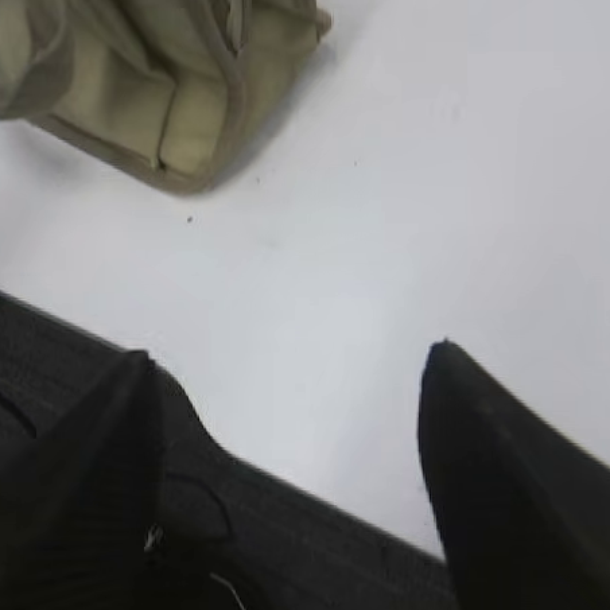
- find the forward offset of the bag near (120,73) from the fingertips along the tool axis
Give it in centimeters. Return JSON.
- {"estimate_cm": 25.7}
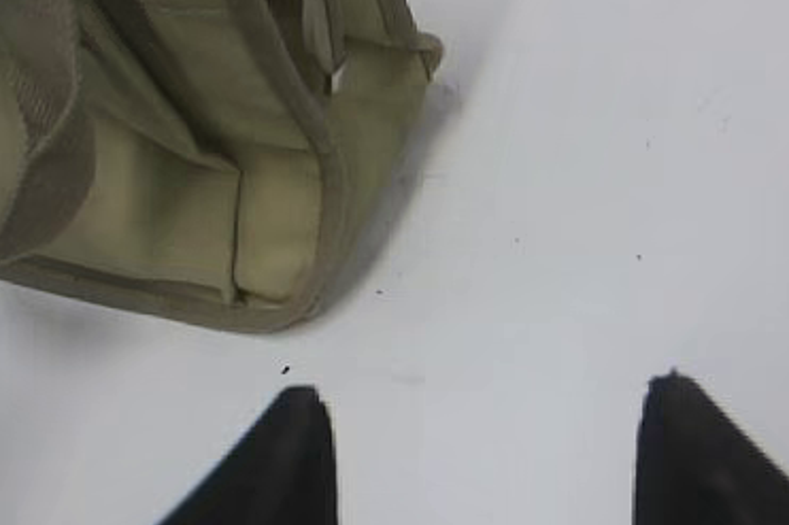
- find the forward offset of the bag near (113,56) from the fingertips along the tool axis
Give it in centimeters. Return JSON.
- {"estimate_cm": 20.4}
